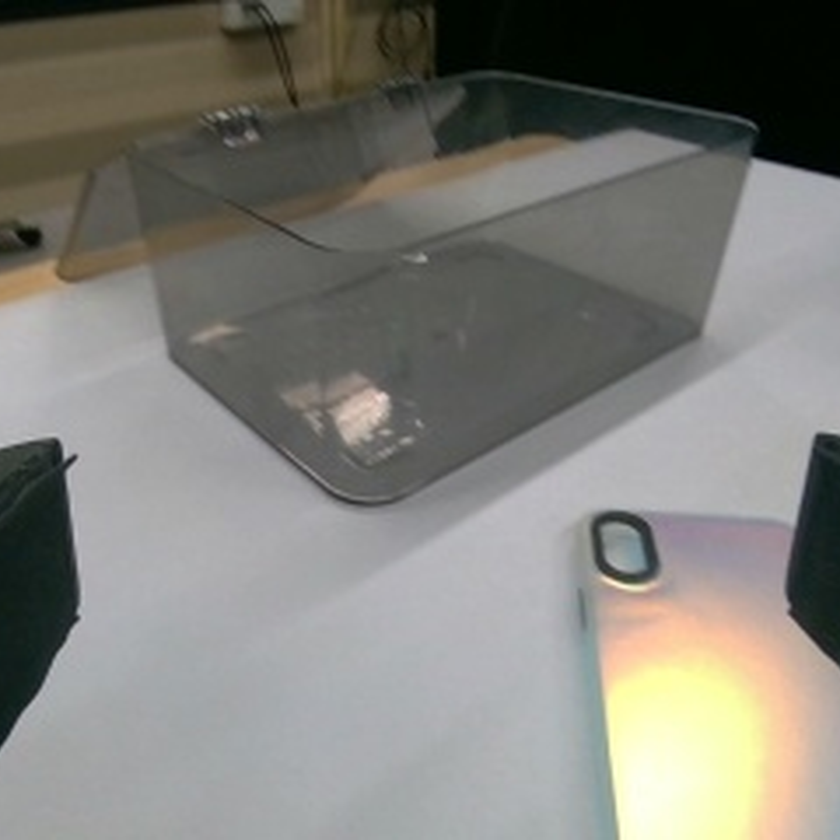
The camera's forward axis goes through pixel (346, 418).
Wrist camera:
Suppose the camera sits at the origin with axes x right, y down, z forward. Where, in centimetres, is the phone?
(9.8, 7.2, 19.4)

